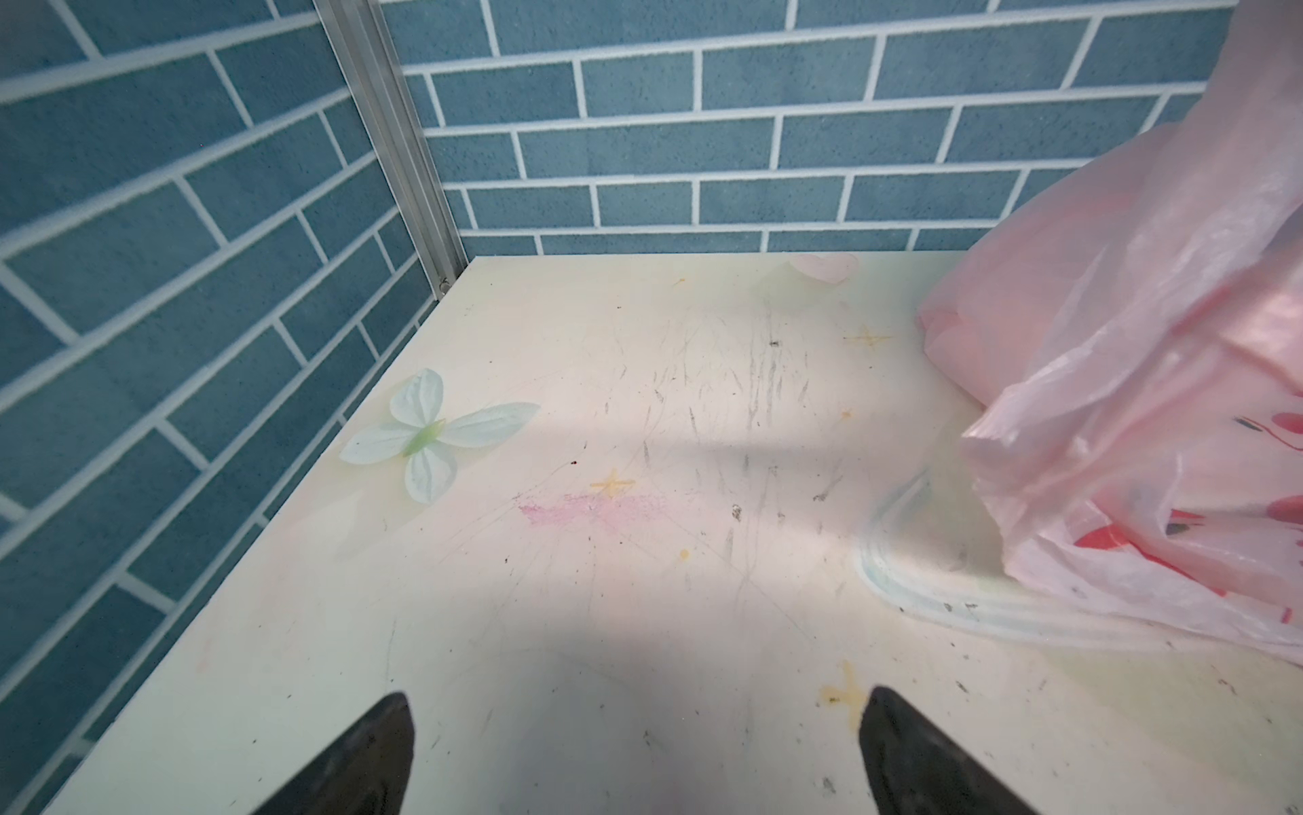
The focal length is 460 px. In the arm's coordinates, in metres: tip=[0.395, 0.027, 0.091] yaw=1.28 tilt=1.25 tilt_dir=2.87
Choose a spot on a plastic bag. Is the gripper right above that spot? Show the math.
Plastic bag: at (1115, 320)
Going straight down, the gripper lands at: (646, 798)
Error right in the image ≈ 0.141 m
Error up in the image ≈ 0.084 m
Image right, in the arm's axes = (cos(yaw), sin(yaw)) = (cos(1.28), sin(1.28)) = (0.287, 0.958)
Image up, in the arm's axes = (-sin(yaw), cos(yaw)) = (-0.958, 0.287)
Move = error right × image right + error up × image up = 0.141 × (0.287, 0.958) + 0.084 × (-0.958, 0.287) = (-0.040, 0.159) m
New position = tip + move = (0.395, 0.027) + (-0.040, 0.159) = (0.355, 0.186) m
Distance to move = √((-0.040)² + 0.159²) = 0.164 m
Lined up (within 0.02 m)? 0.164 ≥ 0.02, so no
